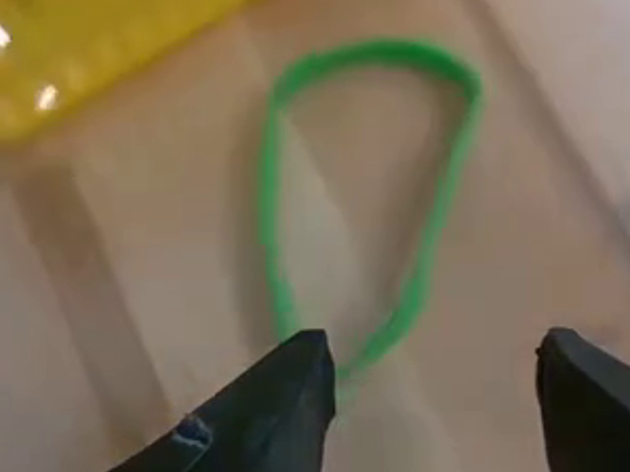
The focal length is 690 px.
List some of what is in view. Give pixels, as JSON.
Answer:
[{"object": "green rubber band", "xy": [365, 190]}]

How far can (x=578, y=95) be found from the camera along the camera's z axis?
0.479 ft

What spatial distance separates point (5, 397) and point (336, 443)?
0.203 feet

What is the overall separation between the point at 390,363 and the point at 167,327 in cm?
4.4

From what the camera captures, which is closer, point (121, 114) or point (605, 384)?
point (605, 384)

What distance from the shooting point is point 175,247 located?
0.14 m

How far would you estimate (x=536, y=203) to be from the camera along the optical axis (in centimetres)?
14.0

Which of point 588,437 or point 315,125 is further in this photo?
point 315,125

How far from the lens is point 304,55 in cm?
14.9

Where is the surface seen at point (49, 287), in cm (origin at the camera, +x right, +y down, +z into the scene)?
(-5.1, 1.0, 13.8)

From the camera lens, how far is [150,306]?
13.6cm

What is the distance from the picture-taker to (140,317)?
5.35 inches

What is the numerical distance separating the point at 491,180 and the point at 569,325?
3.4 cm

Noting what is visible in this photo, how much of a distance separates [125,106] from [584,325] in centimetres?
10.4

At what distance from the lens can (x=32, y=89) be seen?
0.13 m

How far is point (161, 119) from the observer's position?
0.479 feet

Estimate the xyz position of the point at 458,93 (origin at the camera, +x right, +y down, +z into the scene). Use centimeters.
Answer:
(3.1, -3.1, 14.6)
